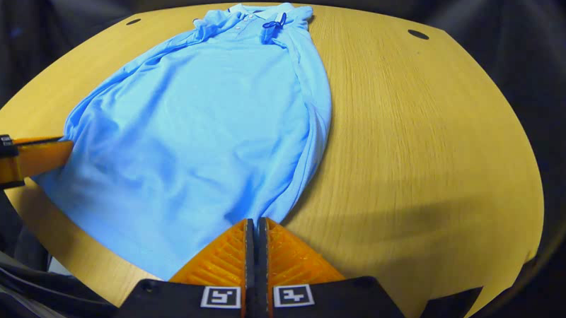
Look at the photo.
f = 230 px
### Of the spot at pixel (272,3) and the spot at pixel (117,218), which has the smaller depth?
The spot at pixel (117,218)

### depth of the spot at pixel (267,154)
Roughly 19.2 centimetres

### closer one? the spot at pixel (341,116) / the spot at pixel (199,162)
The spot at pixel (199,162)

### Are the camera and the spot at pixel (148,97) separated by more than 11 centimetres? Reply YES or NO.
YES

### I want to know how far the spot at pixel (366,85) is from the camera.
Roughly 25.3 centimetres

